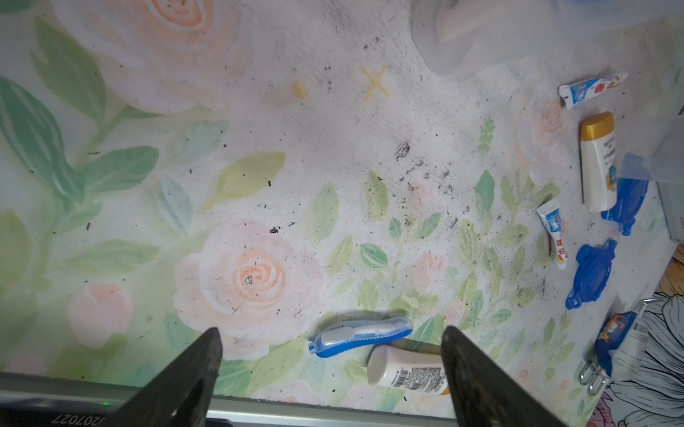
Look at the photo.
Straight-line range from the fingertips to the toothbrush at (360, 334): 0.143 m.
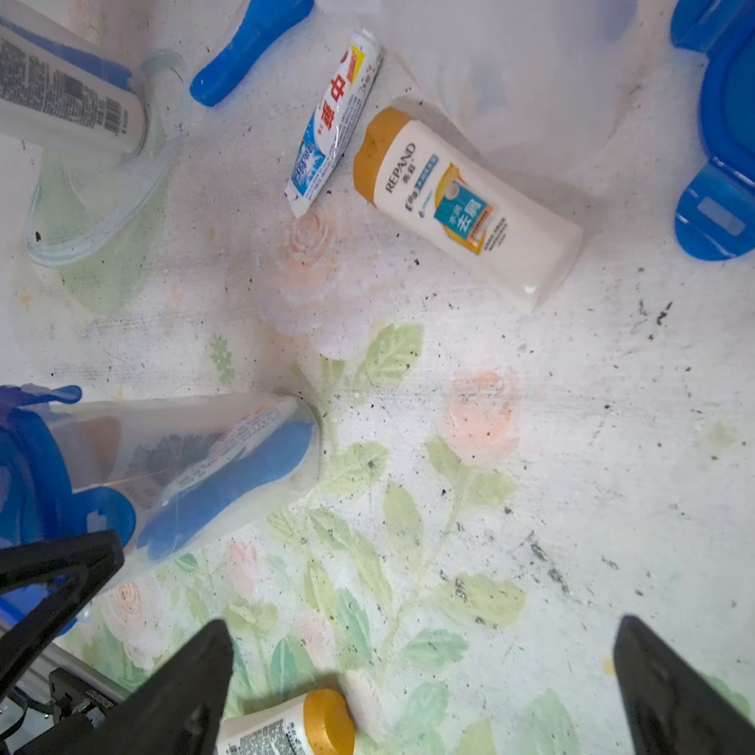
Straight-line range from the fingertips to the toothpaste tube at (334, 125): 0.241 m.
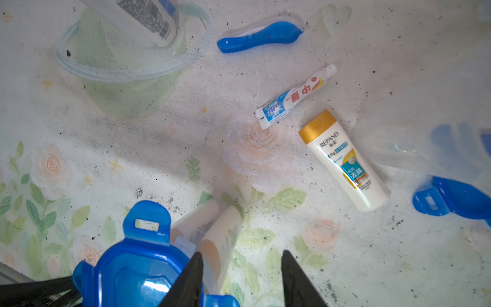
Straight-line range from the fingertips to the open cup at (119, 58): 0.328 m.
